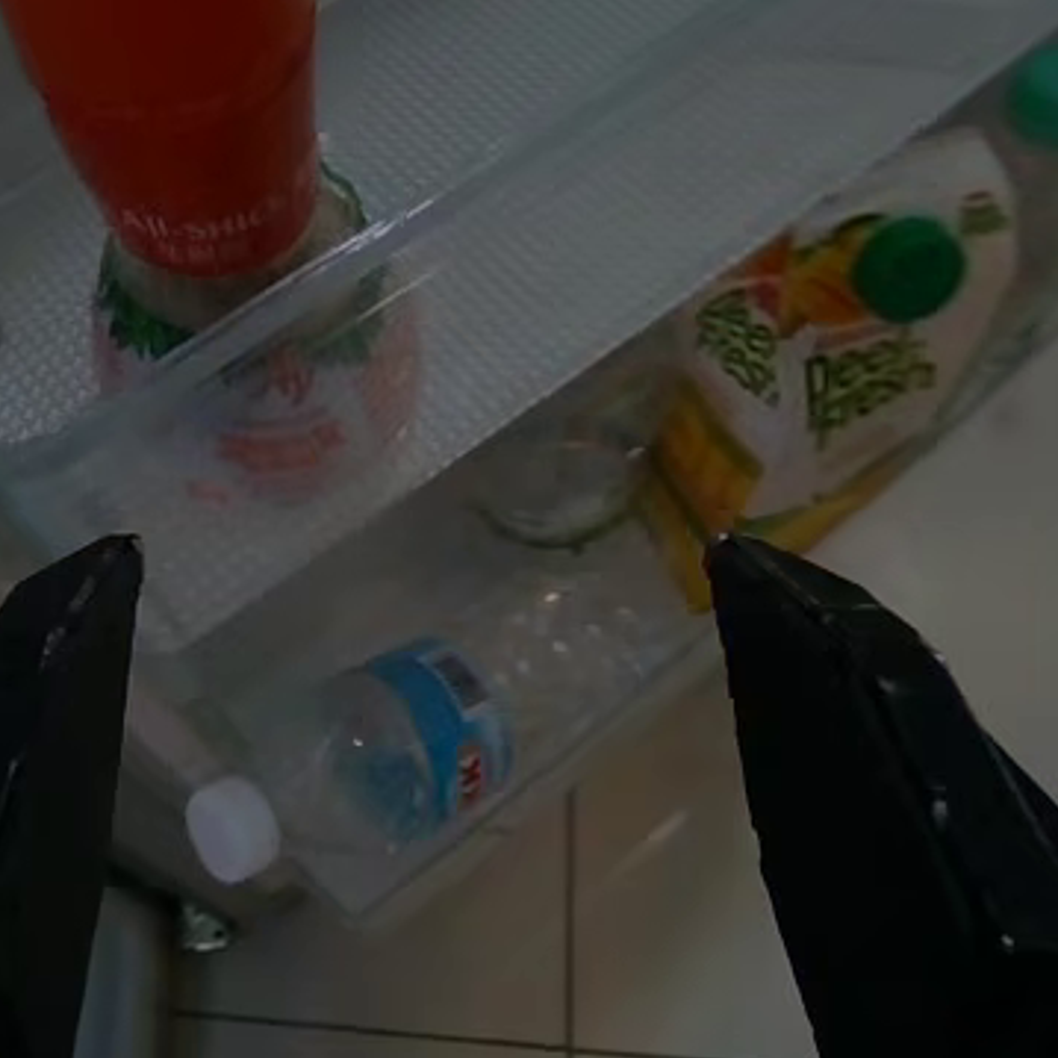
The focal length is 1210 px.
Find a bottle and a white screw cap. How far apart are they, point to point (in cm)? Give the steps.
Bottle: at (425, 729), depth ≈ 39.1 cm
White screw cap: at (234, 859), depth ≈ 33.4 cm
Offset across the image ≈ 6.1 cm
Depth offset = 39.1 − 33.4 = 5.7 cm
Distance = √(offset across the image² + depth offset²) = √(6.1² + 5.7²) = 8.3 cm
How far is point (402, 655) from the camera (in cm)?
40.4
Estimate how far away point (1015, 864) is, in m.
0.070
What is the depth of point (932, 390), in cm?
35.4
